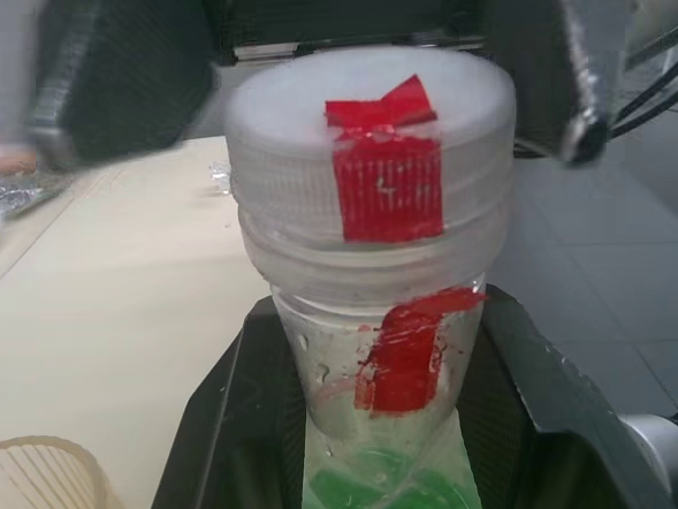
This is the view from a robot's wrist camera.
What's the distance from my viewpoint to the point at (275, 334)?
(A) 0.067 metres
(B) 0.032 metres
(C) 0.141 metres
A
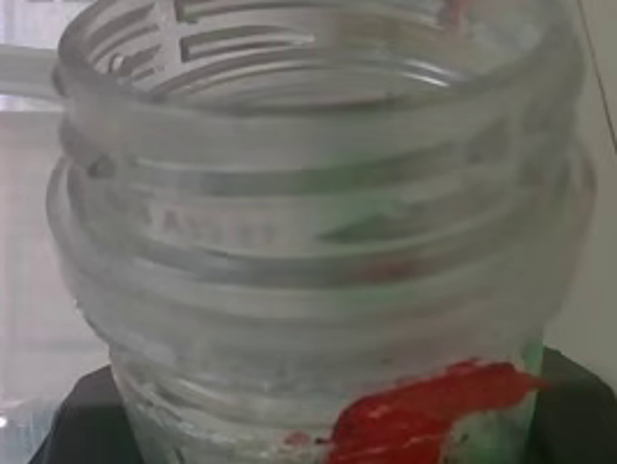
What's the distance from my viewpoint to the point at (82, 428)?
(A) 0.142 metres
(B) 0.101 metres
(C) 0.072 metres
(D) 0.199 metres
C
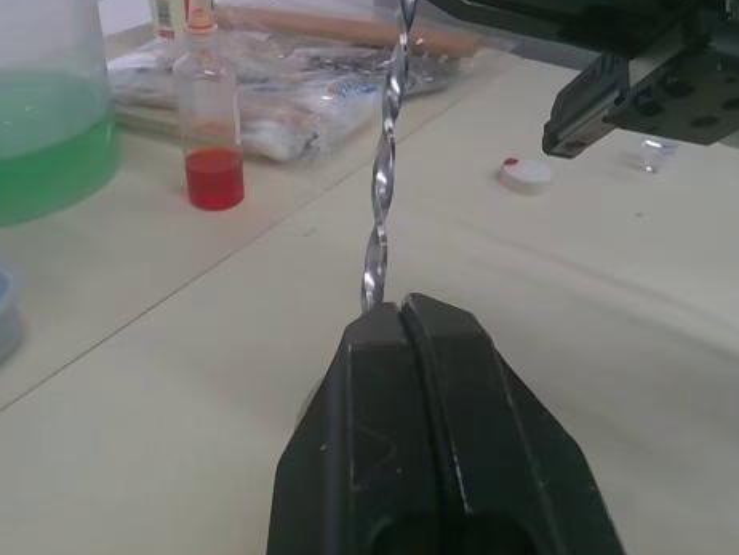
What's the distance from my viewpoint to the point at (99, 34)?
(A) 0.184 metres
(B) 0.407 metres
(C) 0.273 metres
B
